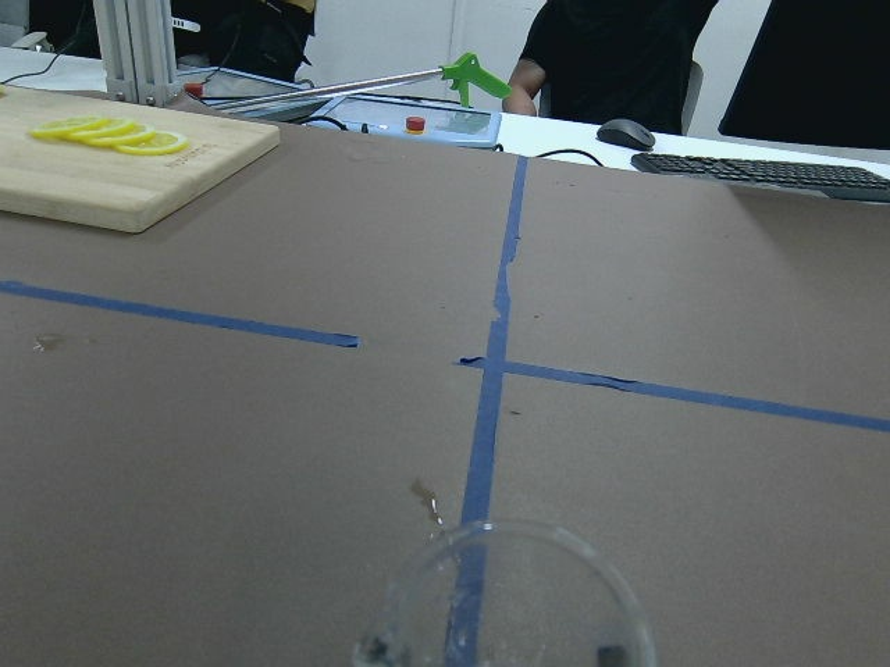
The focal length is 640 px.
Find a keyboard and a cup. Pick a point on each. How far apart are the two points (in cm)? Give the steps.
Keyboard: at (842, 181), depth ≈ 104.7 cm
Cup: at (498, 594), depth ≈ 21.2 cm
Gap across the image ≈ 71.1 cm
Depth gap = 104.7 - 21.2 = 83.5 cm
Distance = √(gap across the image² + depth gap²) = √(71.1² + 83.5²) = 109.7 cm
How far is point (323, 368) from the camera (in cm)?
31.1
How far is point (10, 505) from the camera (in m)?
0.222
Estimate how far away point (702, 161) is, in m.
1.061
